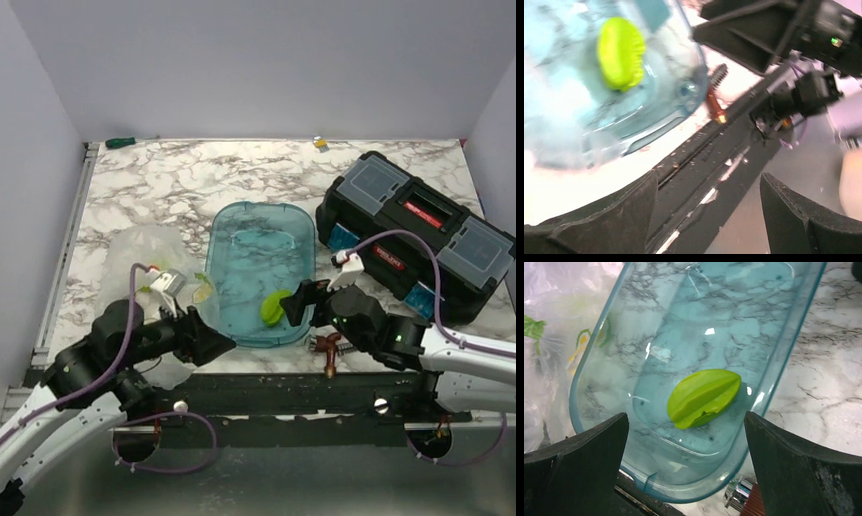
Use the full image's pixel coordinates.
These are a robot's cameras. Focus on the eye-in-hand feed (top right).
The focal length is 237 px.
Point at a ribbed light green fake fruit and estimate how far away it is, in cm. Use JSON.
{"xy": [620, 53], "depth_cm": 27.6}
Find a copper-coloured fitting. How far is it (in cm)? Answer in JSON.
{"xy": [714, 104], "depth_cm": 40.9}
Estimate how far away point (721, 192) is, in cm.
41.0
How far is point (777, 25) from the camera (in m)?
0.208
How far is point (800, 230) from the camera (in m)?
0.075
